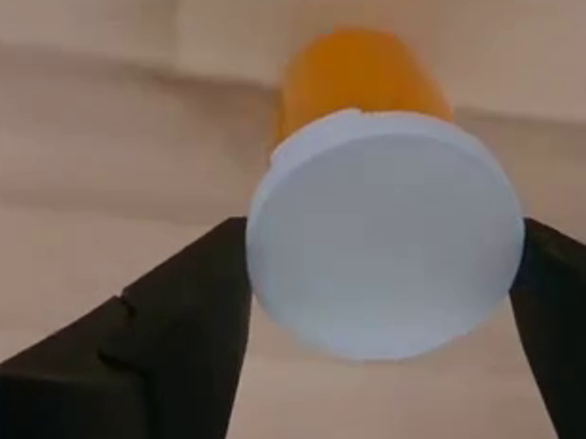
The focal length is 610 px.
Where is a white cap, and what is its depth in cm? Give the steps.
Pixel: (385, 208)
Endpoints: (247, 234), (522, 234)
Span in pixels = 522 − 247 = 275 px
True span ≈ 4.2 cm
Distance from the camera = focal length × true span / span in pixels = 610 × 4.2 / 275 = 9.3 cm
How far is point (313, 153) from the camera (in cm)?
8.7
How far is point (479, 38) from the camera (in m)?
0.148
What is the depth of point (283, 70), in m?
0.149
